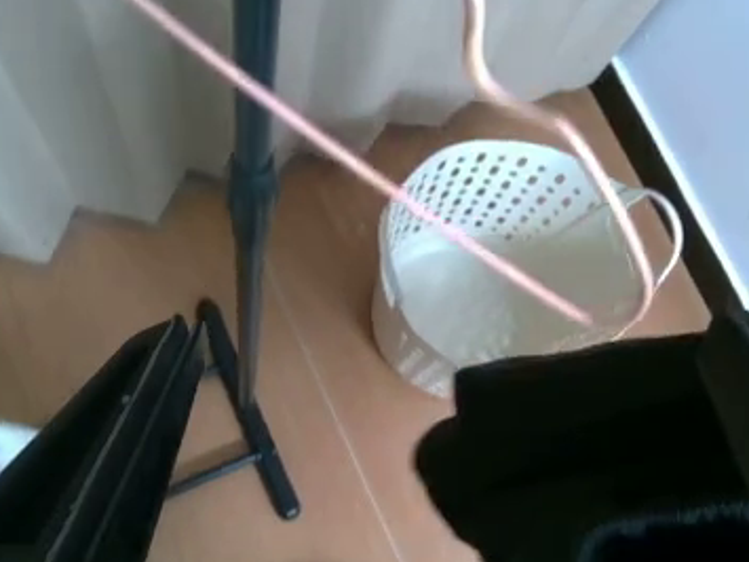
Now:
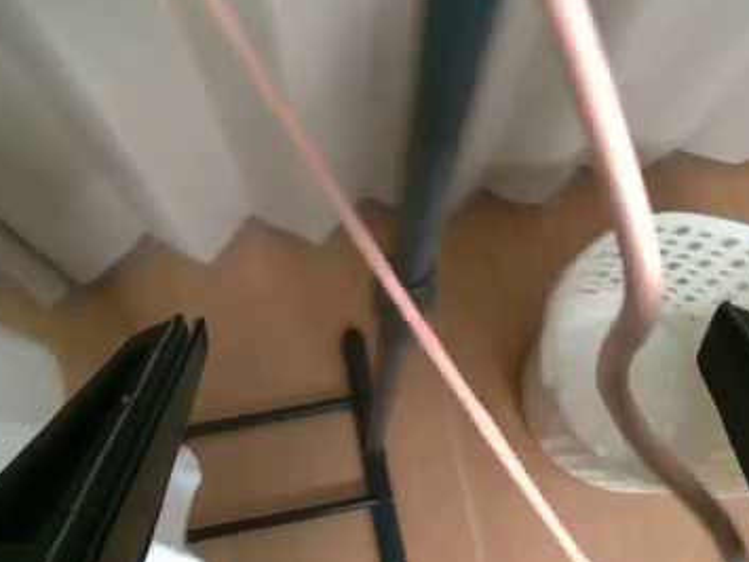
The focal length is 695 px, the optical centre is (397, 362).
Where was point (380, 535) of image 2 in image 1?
[269, 484]
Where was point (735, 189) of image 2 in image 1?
[522, 120]
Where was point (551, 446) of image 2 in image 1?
[407, 368]
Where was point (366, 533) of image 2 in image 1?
[255, 486]
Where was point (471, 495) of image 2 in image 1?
[346, 431]
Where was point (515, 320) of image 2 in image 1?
[355, 266]
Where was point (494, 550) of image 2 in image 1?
[377, 474]
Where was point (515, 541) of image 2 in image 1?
[394, 463]
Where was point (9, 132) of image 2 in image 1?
out of view
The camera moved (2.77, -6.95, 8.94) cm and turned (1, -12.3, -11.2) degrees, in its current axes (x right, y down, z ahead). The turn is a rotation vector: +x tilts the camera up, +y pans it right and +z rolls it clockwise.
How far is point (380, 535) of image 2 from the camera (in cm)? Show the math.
In image 1: (269, 484)
Lens distortion: small
With the camera's turn undone = (269, 484) rotated by (-1, 12.3, 11.2) degrees = (397, 482)
Disparity in y = 482 − 535 = -53 px
Pixels from centre = 482 − 362 = 120 px
Depth = (focal length × move down − pixels from centre × move ahead) / disparity = (695 × (-6.95) − 120 × 8.94) / (-53) = (-4830.25 − 1072.8) / (-53) = -5903.05 / (-53) = 111.4 cm
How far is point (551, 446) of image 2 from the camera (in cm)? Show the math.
In image 1: (407, 368)
Lens distortion: small
With the camera's turn undone = (407, 368) rotated by (-1, 12.3, 11.2) degrees = (555, 397)
Disparity in y = 397 − 446 = -49 px
Pixels from centre = 397 − 362 = 35 px
Depth = (focal length × move down − pixels from centre × move ahead) / disparity = (695 × (-6.95) − 35 × 8.94) / (-49) = (-4830.25 − 312.9) / (-49) = -5143.15 / (-49) = 105.0 cm
